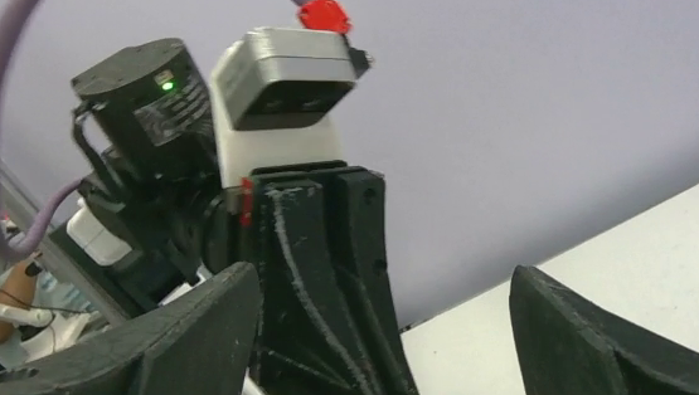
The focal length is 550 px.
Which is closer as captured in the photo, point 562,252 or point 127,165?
point 127,165

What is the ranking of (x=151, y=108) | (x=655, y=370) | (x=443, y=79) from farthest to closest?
(x=443, y=79), (x=151, y=108), (x=655, y=370)

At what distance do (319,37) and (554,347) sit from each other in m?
0.149

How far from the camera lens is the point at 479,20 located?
714 mm

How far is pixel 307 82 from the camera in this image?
0.677 feet

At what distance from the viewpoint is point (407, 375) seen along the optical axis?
218 millimetres

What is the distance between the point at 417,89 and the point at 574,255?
0.346 metres

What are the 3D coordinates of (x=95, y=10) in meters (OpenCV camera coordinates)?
(-0.302, -0.223, 0.678)

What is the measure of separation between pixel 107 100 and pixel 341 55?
113 millimetres

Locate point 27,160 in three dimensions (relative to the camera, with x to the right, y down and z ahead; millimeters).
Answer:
(-420, -48, 747)

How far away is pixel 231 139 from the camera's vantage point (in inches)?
9.09

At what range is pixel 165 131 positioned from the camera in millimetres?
268

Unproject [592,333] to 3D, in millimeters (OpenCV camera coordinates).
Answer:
(42, 24, 90)

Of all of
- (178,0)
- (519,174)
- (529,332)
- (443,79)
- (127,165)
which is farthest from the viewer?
(519,174)

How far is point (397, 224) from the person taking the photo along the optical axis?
0.831m

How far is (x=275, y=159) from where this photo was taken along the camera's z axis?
238 mm

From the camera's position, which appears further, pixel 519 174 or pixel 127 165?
pixel 519 174

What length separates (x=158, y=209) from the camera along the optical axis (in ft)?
1.029

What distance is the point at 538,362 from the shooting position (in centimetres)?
11.8

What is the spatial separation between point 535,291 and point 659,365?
0.046 metres

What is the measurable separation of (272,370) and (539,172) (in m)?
0.667

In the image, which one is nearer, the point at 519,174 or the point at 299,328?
the point at 299,328

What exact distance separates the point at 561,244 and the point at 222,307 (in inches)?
33.09
